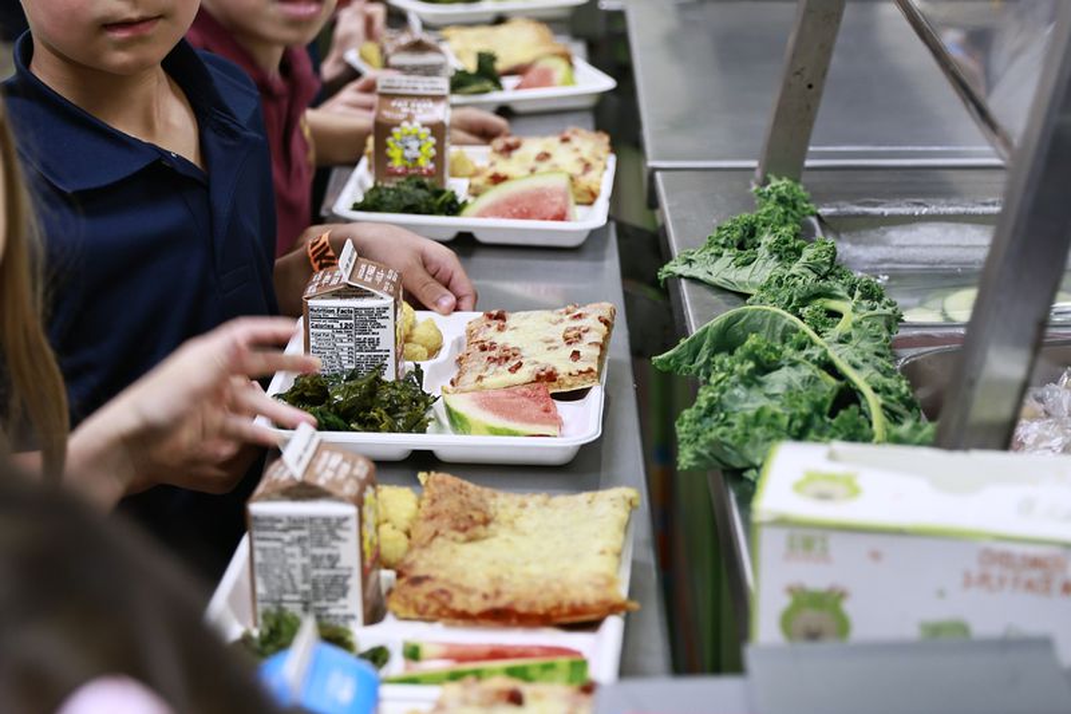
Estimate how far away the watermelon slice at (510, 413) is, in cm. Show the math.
Opposite edges: (445, 409), (557, 409)
Actual span ~ 18.8 cm
Apparent span = 557 - 445 = 112 px
Focal length ~ 1270 px
Distance from the camera = focal length * actual span / apparent span = 1270 * 18.8 / 112 = 213.2 cm
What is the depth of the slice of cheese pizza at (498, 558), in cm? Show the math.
Opposite edges: (392, 587), (633, 606)
Actual span ~ 32.4 cm
Apparent span = sqrt((633 - 392)**2 + (606 - 587)**2) = 242 px
Distance from the camera = focal length * actual span / apparent span = 1270 * 32.4 / 242 = 170.0 cm
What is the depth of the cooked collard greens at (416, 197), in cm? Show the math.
Opposite edges: (362, 196), (466, 202)
Actual span ~ 25.5 cm
Apparent span = sqrt((466 - 362)**2 + (202 - 196)**2) = 104 px
Distance from the camera = focal length * actual span / apparent span = 1270 * 25.5 / 104 = 311.4 cm
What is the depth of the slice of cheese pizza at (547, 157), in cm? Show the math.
Opposite edges: (470, 177), (600, 187)
Actual span ~ 34.8 cm
Apparent span = sqrt((600 - 470)**2 + (187 - 177)**2) = 130 px
Distance from the camera = focal length * actual span / apparent span = 1270 * 34.8 / 130 = 340.0 cm
